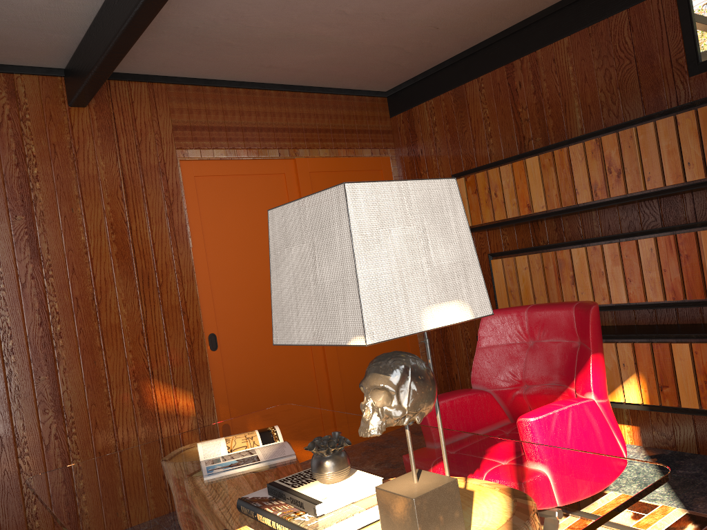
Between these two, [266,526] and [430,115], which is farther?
[430,115]

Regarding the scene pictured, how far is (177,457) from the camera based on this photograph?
2.27 meters

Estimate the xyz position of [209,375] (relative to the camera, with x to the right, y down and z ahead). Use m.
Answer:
(-0.88, 0.68, 3.73)

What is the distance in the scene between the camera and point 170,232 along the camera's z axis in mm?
3679

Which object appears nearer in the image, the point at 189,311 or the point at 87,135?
the point at 87,135

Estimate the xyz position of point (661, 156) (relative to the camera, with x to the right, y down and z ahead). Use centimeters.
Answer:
(144, -51, 287)

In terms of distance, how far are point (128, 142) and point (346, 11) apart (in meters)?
1.47

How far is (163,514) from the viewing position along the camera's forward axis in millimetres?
1686

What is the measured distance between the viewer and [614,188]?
3071mm

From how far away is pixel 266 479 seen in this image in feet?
6.08

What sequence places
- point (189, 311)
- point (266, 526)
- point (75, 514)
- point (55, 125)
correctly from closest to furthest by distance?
point (266, 526) → point (75, 514) → point (55, 125) → point (189, 311)

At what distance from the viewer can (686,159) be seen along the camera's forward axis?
9.13 feet

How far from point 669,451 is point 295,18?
306cm

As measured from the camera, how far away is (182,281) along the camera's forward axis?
3692mm

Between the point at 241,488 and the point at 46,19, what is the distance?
2.32 metres

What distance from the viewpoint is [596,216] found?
351 cm

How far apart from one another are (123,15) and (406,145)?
8.44ft

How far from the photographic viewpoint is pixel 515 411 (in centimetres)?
266

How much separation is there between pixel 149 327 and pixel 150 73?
151cm

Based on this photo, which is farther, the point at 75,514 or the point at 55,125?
the point at 55,125

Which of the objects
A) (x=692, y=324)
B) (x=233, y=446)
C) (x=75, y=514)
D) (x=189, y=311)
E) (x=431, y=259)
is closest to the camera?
(x=431, y=259)

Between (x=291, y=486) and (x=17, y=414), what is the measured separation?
7.27 feet

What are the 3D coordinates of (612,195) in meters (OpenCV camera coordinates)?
(1.31, -0.35, 3.08)
